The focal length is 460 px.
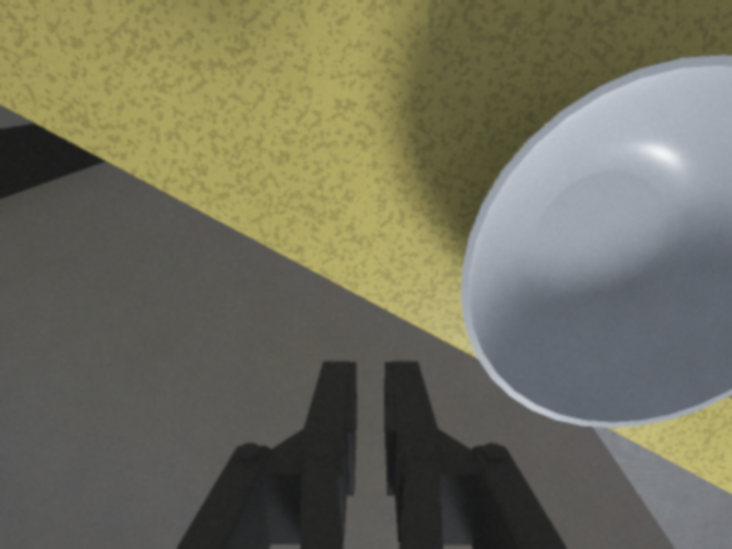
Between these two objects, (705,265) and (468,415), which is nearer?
(705,265)

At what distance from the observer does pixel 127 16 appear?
18.0cm

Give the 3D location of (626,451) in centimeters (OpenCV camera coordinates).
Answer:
(83.3, 56.4, 146.5)

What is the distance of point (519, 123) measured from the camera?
0.655 feet

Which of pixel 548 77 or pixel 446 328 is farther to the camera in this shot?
pixel 446 328

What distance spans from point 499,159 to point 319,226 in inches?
3.44

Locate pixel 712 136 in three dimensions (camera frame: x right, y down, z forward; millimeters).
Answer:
(141, -56, 187)

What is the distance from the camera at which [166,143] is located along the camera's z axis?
0.654 feet

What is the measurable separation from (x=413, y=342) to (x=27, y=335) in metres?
0.546

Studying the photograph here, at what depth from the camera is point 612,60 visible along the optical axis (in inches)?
7.50

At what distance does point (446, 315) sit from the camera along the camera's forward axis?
0.778ft

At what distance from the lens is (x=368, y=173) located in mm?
207

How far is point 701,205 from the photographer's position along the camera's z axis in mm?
208

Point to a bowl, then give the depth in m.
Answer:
(612, 253), 0.221 m

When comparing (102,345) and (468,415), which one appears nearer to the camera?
(102,345)

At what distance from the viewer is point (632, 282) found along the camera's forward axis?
8.96 inches

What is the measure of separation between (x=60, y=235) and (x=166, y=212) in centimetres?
18.9

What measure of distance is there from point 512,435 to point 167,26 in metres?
0.690
